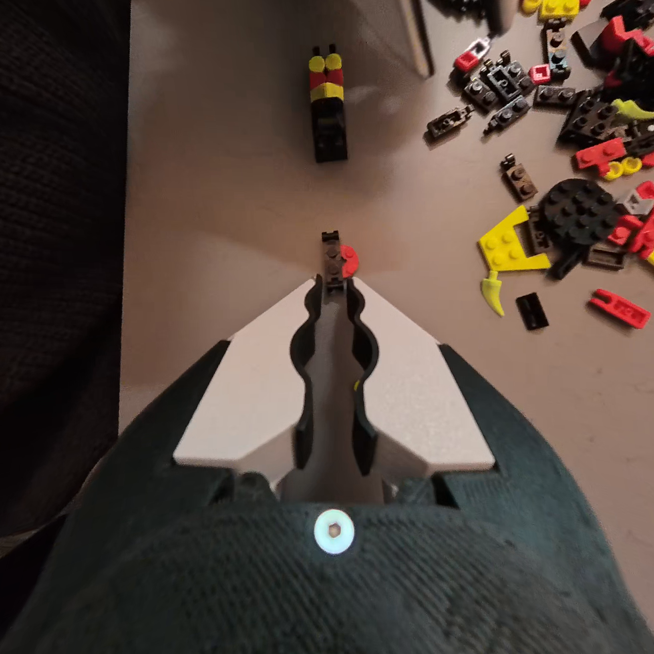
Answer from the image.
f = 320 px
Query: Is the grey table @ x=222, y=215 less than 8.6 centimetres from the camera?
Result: No
